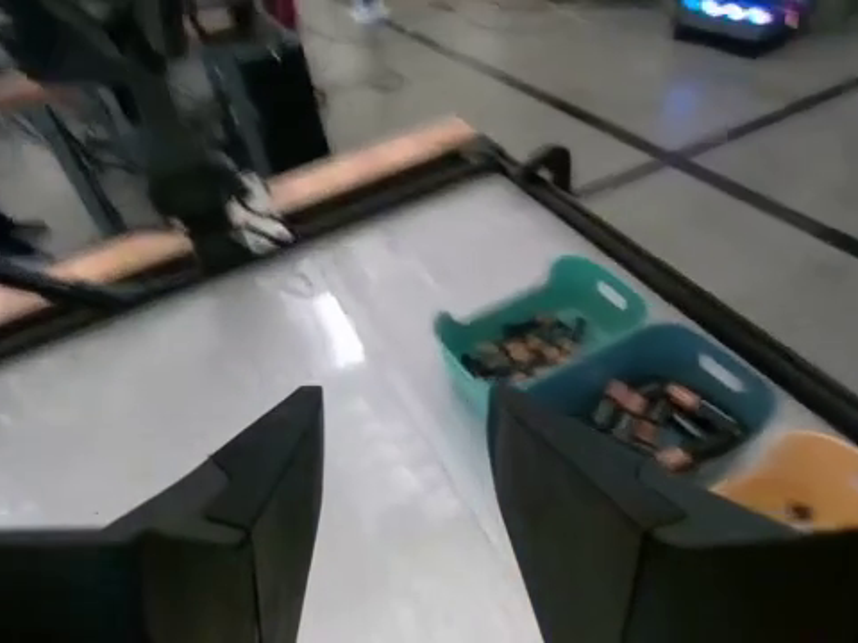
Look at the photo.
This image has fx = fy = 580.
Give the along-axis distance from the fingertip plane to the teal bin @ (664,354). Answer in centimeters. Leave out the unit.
30.1
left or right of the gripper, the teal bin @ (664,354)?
right
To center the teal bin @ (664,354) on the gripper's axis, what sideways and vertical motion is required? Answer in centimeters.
22.1 right, 12.3 down
